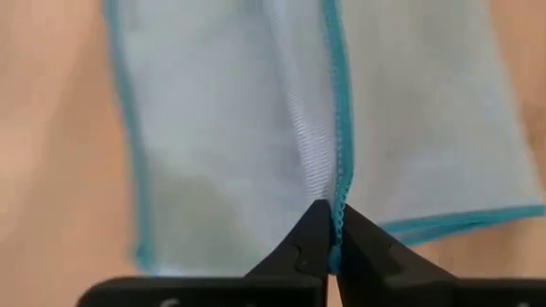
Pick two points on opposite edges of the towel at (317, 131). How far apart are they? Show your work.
Physical size ≈ 22.4 cm
Endpoints: (128, 139), (516, 123)
Apparent size = √((516 − 128)² + (139 − 123)²) = 388 px
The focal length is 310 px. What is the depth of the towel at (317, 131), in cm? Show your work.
Depth = focal length × physical size / apparent size = 310 × 22.4 / 388 = 17.9 cm
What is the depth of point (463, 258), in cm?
16.5
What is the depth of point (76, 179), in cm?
17.5
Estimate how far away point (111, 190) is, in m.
0.174
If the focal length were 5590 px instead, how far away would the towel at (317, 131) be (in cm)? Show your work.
Depth = focal length × physical size / apparent size = 5590 × 22.4 / 388 = 322.7 cm
